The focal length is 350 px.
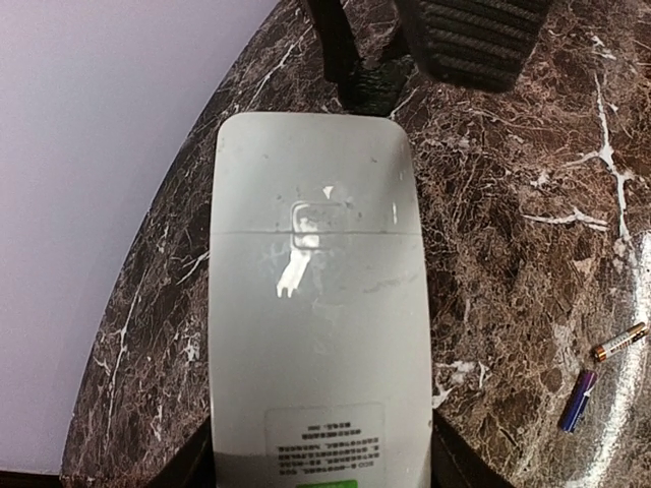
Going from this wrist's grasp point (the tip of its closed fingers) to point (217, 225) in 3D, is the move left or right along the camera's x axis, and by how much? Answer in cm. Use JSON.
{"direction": "left", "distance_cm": 2.7}

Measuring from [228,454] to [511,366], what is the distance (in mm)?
210

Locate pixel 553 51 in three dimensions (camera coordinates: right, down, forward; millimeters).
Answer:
(251, -206, 271)

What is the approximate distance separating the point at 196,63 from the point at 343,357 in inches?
25.68

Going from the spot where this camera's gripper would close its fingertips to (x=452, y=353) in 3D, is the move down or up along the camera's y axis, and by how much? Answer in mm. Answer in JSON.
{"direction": "down", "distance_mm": 24}

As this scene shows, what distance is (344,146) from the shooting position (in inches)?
3.58

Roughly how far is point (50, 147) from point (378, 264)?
545 mm

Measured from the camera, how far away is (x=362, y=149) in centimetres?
9.1

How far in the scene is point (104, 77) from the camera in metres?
0.441

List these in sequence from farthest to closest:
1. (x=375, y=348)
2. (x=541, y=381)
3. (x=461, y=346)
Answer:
(x=461, y=346), (x=541, y=381), (x=375, y=348)

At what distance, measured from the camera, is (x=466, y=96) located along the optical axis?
12.09 inches

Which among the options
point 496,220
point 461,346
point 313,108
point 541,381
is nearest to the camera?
point 541,381

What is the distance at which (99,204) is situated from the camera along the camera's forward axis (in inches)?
19.18

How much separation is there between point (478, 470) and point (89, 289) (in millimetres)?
602

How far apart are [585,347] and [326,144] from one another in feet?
0.736

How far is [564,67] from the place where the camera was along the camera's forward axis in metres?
0.259

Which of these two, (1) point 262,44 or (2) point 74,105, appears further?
(1) point 262,44

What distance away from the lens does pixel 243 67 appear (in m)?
0.563

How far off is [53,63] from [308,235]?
557 millimetres

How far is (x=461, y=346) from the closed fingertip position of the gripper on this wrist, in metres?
0.172

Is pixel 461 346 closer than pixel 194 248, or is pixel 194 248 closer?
pixel 461 346

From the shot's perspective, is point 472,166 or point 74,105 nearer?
point 472,166

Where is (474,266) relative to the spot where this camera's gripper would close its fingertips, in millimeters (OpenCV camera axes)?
(117, -38, 155)

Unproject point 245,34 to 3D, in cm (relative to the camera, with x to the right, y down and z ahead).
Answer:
(-15.0, -44.2, 62.9)

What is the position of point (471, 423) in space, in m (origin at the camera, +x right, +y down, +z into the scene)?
(0.107, 0.123, 0.204)

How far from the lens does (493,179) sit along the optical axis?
10.39 inches

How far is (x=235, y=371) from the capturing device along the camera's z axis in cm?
7.5
